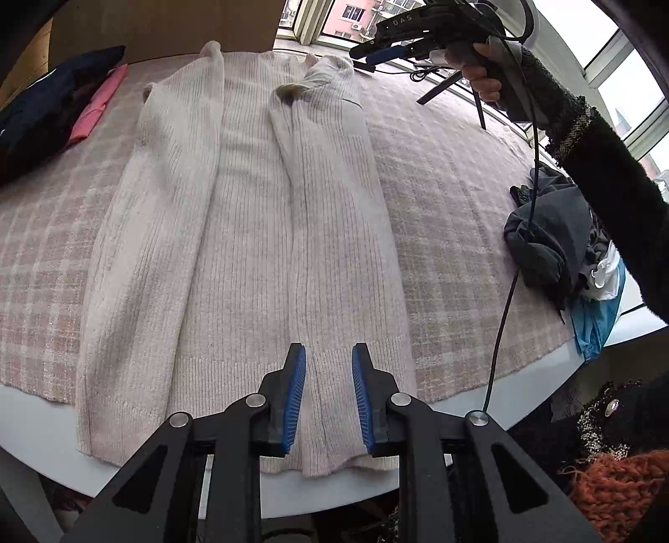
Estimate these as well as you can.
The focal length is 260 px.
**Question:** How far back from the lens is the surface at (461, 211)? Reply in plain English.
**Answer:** I'd say 28.5 cm.

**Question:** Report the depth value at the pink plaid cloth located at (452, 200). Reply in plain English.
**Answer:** I'd say 28.7 cm.

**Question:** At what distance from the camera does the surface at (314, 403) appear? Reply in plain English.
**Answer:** Maybe 14.5 cm.

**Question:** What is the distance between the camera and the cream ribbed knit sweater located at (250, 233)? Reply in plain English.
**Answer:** Somewhere near 18.2 cm.

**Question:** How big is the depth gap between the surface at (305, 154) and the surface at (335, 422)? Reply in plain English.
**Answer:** Approximately 6.6 cm.

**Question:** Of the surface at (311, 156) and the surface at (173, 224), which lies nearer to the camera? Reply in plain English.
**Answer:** The surface at (173, 224), I think.

